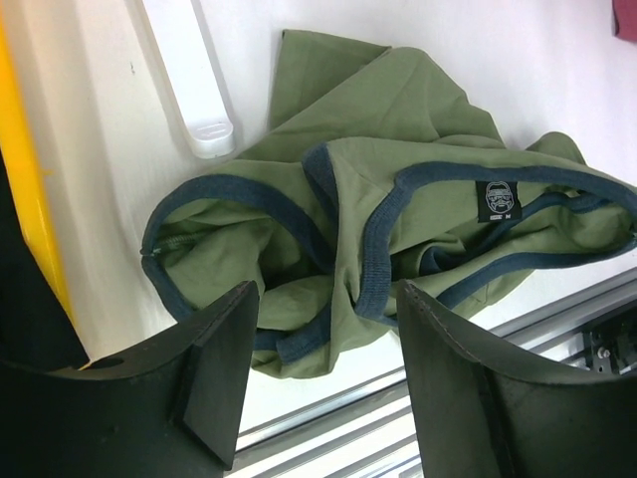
The separation between the fingertips and the small dark label measures 8.1 inches.
